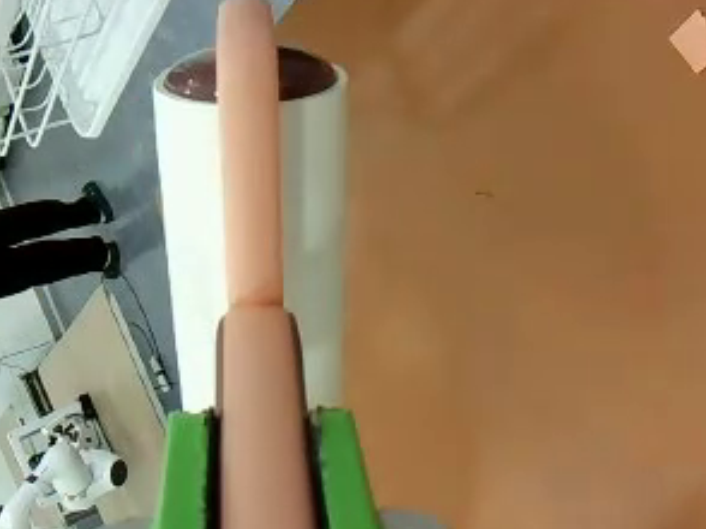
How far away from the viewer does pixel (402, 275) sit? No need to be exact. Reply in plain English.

In this image, the depth of pixel (402, 275) is roughly 72 cm.

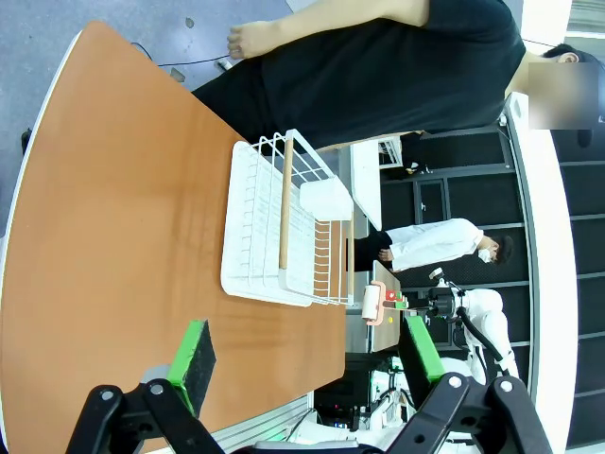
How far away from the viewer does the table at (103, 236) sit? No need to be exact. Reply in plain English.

In this image, the depth of the table at (103, 236) is roughly 37 cm.

